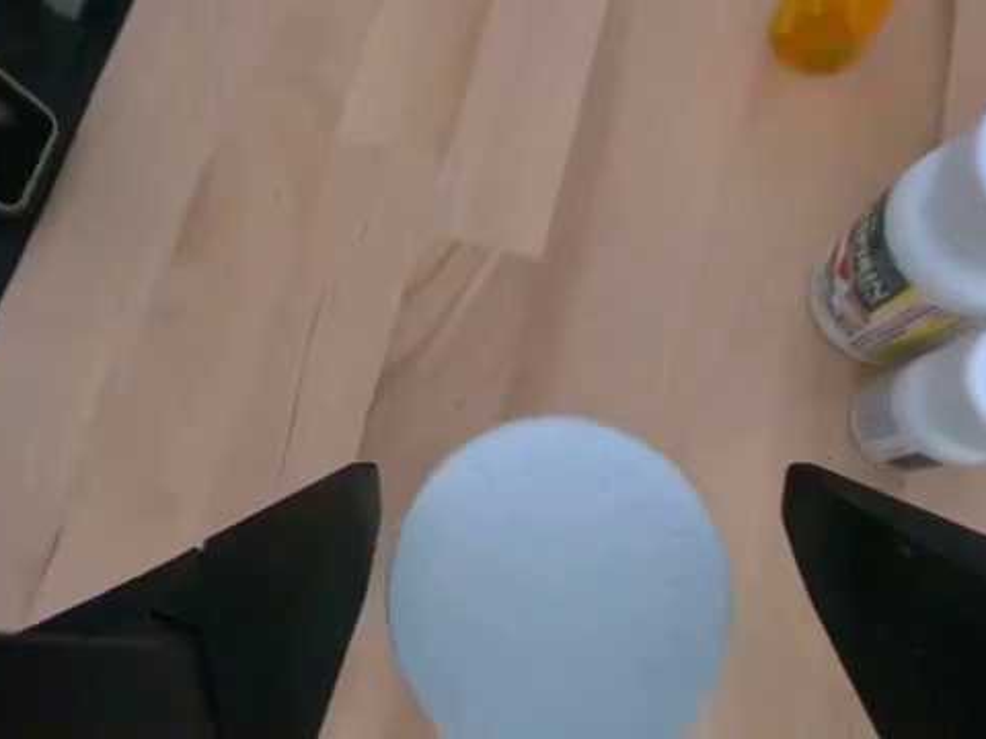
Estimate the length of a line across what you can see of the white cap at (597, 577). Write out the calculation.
True span ≈ 4.7 cm
Opposite edges: (389, 577), (728, 577)
Span in pixels = 728 − 389 = 339 px
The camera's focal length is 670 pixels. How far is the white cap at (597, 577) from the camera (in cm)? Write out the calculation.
Depth = focal length × true span ÷ span in pixels = 670 × 4.7 ÷ 339 = 9.3 cm
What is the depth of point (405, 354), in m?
0.24
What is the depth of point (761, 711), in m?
0.21
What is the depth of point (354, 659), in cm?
21.5
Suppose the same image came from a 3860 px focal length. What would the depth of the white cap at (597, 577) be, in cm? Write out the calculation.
Depth = focal length × true span ÷ span in pixels = 3860 × 4.7 ÷ 339 = 53.5 cm
